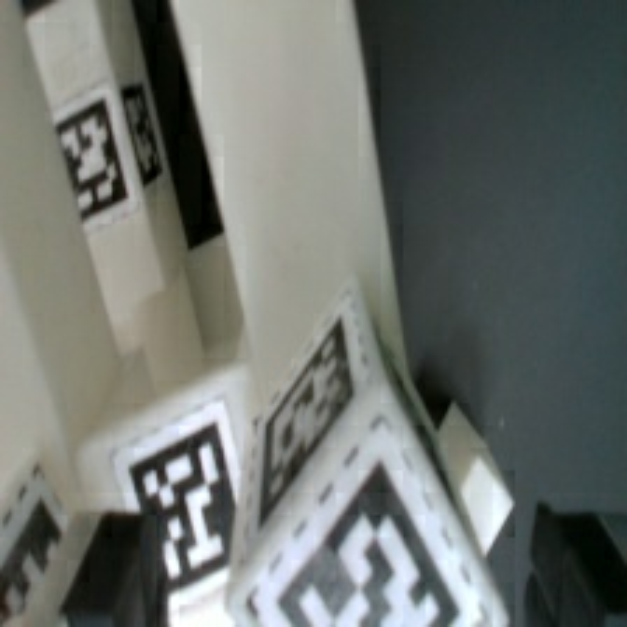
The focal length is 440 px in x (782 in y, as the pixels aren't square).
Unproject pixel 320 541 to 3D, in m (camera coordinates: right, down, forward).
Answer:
(0.000, 0.018, 0.062)

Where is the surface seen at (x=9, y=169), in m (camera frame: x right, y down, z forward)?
(-0.060, -0.015, 0.086)

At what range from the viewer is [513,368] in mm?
204

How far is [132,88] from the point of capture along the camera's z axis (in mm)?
159

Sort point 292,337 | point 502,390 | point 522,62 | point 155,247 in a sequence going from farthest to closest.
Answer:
point 502,390 → point 522,62 → point 155,247 → point 292,337

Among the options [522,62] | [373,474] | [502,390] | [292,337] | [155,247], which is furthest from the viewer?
[502,390]

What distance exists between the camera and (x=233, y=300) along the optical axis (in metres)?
0.187

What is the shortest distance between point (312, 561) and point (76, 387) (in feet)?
0.204

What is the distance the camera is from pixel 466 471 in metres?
0.178

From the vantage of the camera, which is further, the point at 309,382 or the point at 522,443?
the point at 522,443

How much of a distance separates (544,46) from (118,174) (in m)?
0.166

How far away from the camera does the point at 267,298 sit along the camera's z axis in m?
0.086

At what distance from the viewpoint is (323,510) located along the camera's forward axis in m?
0.061

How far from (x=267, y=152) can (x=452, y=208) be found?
5.07 inches

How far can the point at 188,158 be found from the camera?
0.597 ft

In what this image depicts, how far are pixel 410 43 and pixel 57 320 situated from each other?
13.9 cm

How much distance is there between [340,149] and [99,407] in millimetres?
66

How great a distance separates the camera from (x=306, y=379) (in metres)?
0.080

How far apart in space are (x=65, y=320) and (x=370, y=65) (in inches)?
4.96

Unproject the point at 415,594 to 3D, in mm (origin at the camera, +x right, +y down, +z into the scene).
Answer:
(14, 23, 64)

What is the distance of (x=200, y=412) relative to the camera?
0.296 feet

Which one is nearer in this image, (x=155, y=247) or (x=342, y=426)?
(x=342, y=426)

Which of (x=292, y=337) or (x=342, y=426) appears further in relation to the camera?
(x=292, y=337)
